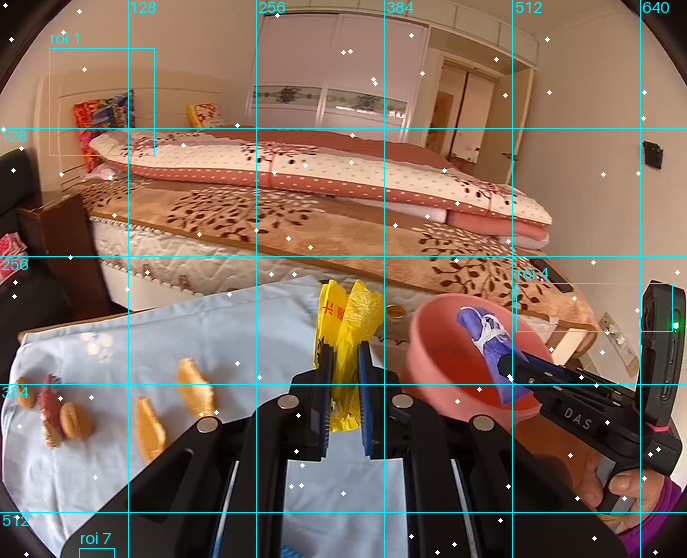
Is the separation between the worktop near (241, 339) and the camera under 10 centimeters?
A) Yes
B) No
B)
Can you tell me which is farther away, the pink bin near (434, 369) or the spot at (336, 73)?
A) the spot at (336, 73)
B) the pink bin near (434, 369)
A)
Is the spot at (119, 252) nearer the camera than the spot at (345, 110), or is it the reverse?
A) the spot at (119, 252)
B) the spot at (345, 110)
A)
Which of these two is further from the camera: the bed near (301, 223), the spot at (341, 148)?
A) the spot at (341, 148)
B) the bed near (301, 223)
A)
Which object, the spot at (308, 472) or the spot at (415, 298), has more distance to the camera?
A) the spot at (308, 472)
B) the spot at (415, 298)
B)
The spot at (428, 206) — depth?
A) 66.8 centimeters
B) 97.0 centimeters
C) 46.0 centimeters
A)
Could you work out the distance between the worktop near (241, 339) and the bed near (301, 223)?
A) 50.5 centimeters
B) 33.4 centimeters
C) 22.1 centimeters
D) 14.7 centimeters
B)
